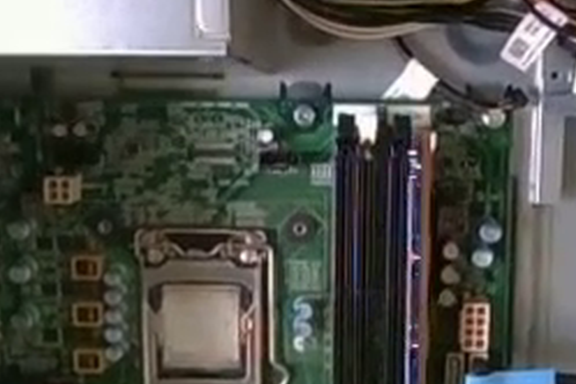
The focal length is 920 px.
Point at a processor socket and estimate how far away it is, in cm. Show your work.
Pixel: (204, 278)
Edge pixels: (142, 314), (269, 314)
Span in pixels = 269 - 142 = 127 px
Physical span: about 4.9 cm
Distance from the camera = focal length * physical span / span in pixels = 920 * 4.9 / 127 = 35.5 cm
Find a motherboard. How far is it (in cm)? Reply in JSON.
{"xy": [158, 290], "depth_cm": 35.1}
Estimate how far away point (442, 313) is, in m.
0.351
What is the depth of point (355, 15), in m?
0.339
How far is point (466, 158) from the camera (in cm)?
35.3
